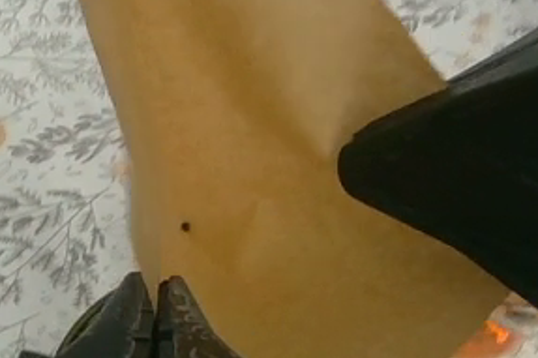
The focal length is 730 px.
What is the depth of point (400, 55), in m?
0.143
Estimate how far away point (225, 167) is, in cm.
15.8
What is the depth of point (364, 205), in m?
0.160
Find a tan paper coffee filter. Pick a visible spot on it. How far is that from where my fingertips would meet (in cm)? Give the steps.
Where the fingertips would meet: pixel (154, 287), depth ~ 14.9 cm
Tan paper coffee filter: pixel (250, 53), depth ~ 15.1 cm
Ahead = object depth - fingertip depth = 15.1 - 14.9 = 0.2 cm
Right of the fingertips ~ 2.0 cm
Down from the fingertips ~ -4.8 cm
Distance = sqrt(ahead**2 + right**2 + down**2) = sqrt(0.2**2 + 2.0**2 + (-4.8)**2) = 5.2 cm
